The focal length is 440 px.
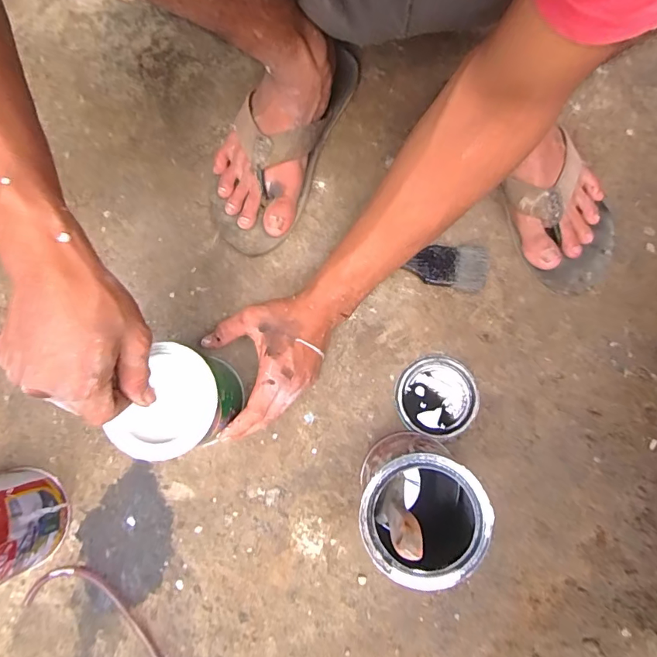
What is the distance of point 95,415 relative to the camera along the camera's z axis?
31.4 cm

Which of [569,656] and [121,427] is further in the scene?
[569,656]

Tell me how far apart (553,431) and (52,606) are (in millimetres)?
571

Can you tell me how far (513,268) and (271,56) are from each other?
0.348 m

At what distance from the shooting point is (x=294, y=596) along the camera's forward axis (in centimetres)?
46.5

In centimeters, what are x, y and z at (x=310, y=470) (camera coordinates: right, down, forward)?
(-2.0, 15.8, 48.6)

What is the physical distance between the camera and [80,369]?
28.5 cm

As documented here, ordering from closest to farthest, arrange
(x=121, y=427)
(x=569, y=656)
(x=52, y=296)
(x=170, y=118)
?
(x=52, y=296), (x=121, y=427), (x=569, y=656), (x=170, y=118)

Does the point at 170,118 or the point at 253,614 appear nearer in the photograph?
the point at 253,614

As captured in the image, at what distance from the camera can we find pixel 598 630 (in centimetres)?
45.7

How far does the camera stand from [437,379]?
50.3cm

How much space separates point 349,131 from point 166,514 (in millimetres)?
503

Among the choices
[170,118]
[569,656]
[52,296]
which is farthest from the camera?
[170,118]

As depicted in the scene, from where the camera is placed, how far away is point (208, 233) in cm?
53.7

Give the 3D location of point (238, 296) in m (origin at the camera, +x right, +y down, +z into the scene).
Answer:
(-0.107, -0.038, 0.521)

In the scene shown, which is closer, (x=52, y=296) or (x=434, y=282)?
(x=52, y=296)

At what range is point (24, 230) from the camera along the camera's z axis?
0.922 ft

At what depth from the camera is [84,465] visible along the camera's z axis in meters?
0.487

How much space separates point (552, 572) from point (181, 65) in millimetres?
746

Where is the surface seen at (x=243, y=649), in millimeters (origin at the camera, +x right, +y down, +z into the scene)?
(-88, 334, 457)

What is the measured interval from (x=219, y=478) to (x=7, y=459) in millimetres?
237

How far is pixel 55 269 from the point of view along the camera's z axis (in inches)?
11.22

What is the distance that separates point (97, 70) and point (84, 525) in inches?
22.12
